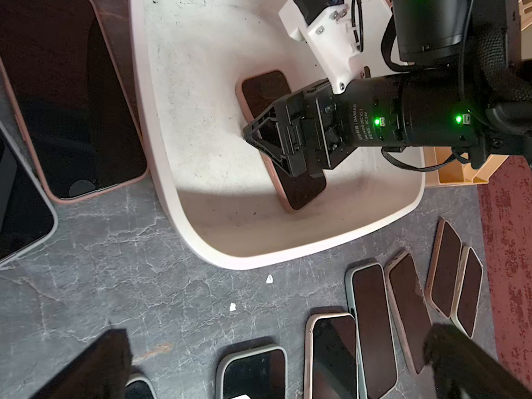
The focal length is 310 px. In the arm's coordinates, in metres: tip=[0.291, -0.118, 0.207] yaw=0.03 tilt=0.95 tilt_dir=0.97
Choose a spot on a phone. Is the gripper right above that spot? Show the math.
Phone: pixel (79, 129)
Where the gripper would land: (119, 286)
Offset right in the image ≈ -0.041 m
Offset up in the image ≈ 0.107 m
Image right, in the arm's axes = (cos(yaw), sin(yaw)) = (cos(0.03), sin(0.03)) = (1.000, 0.030)
Image up, in the arm's axes = (-sin(yaw), cos(yaw)) = (-0.030, 1.000)
Move = offset right × image right + offset up × image up = -0.041 × (1.000, 0.030) + 0.107 × (-0.030, 1.000) = (-0.044, 0.106) m
Goal = tip + move = (0.291, -0.118) + (-0.044, 0.106) = (0.247, -0.012) m
Length of the move = √((-0.044)² + 0.106²) = 0.115 m
Lined up (within 0.02 m)? 0.115 ≥ 0.02, so no
